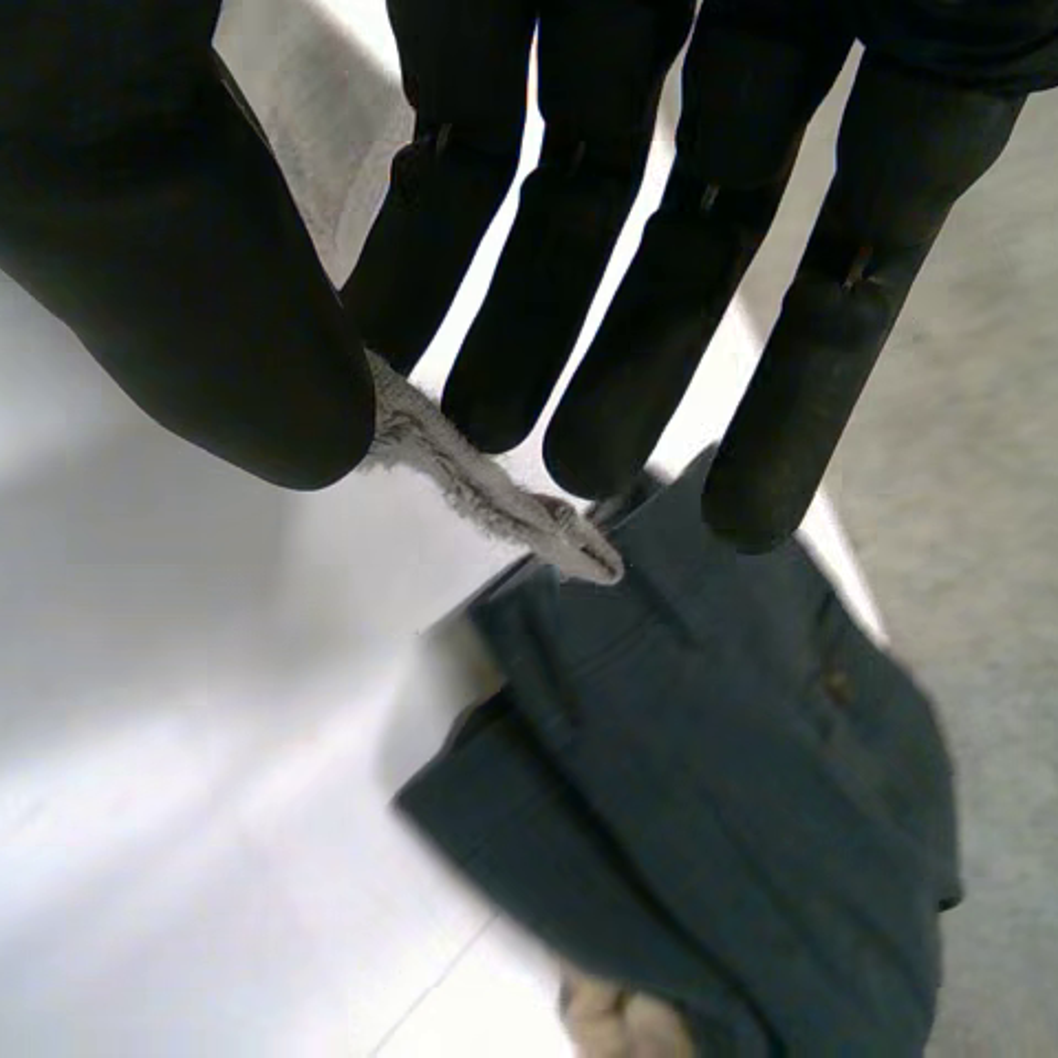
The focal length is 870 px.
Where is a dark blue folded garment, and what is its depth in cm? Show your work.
Pixel: (710, 818)
Edge pixels: (501, 580), (934, 1013)
Span in pixels = √((934 - 501)² + (1013 - 580)²) = 612 px
Physical span ≈ 22.0 cm
Distance = focal length · physical span / span in pixels = 870 · 22.0 / 612 = 31.3 cm
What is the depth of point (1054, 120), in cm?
54.6
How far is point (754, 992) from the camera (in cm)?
28.9
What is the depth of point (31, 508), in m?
0.268
